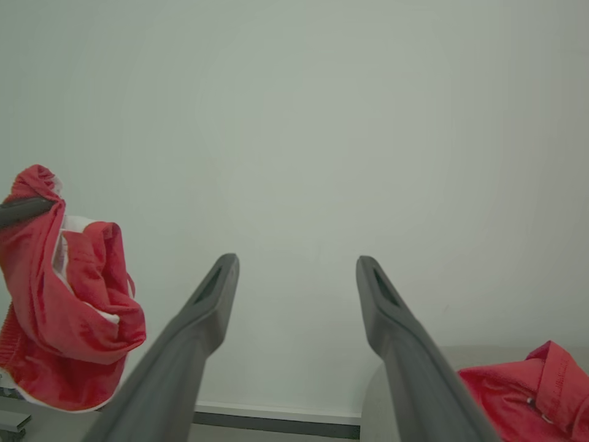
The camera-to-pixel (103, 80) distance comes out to 668 millimeters.
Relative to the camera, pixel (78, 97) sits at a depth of 687 millimeters.
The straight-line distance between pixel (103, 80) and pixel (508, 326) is 1027 millimeters.
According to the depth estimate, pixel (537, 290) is 585 millimeters from the camera.
